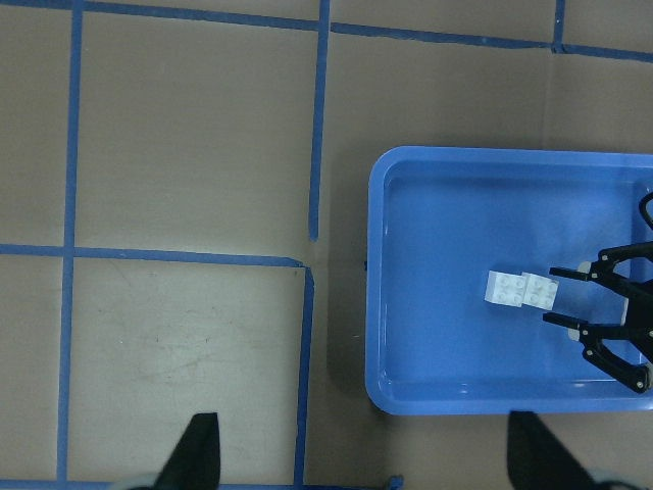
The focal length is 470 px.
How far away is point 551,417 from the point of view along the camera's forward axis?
1.693ft

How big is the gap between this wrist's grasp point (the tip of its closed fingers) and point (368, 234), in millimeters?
309

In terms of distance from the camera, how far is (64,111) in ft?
1.522

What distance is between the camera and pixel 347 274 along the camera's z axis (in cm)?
49.2

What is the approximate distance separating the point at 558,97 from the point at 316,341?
0.362 metres

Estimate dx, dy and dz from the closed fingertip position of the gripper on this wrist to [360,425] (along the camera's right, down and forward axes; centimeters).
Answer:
(2.1, 13.1, 34.1)

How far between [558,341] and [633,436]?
0.463ft

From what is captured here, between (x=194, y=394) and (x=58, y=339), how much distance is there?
0.146 metres

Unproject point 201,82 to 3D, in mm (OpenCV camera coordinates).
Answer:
(-127, -165, 472)

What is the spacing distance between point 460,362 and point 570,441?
0.509 ft

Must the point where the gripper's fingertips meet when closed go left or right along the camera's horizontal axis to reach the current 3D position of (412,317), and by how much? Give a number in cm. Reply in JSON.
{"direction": "right", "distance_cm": 7.6}

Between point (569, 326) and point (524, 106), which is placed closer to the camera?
point (569, 326)

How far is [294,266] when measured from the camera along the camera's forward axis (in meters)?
0.488

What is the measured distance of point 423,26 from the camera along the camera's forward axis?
0.486 meters

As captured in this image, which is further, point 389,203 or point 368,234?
point 389,203

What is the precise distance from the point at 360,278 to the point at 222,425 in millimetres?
209

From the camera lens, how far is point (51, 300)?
0.472 meters

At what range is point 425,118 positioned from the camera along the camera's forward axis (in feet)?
1.609

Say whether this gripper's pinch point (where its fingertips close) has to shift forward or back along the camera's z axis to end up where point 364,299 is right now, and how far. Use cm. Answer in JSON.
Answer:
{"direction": "forward", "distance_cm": 33.5}

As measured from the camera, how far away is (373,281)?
462mm

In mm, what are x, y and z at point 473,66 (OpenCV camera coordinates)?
(150, -187, 491)

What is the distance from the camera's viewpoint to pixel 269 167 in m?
0.482

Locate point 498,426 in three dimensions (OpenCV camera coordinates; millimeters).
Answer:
(183, 194, 512)

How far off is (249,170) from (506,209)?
27.2 centimetres
